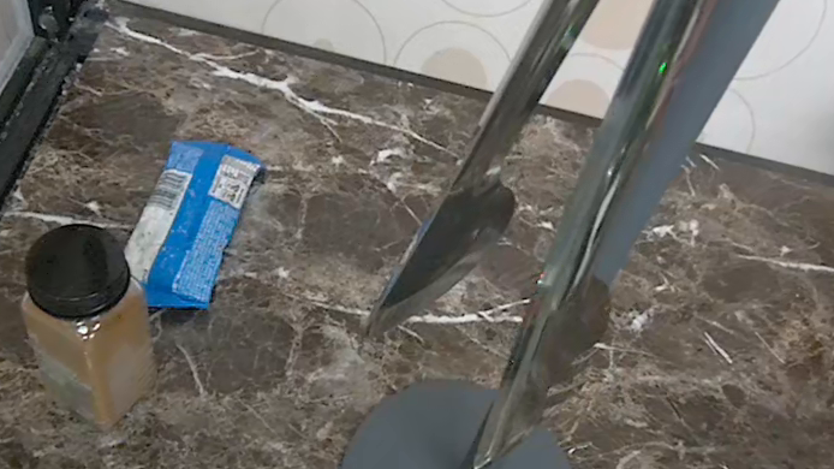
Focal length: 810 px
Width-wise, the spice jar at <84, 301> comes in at 5.3 cm.
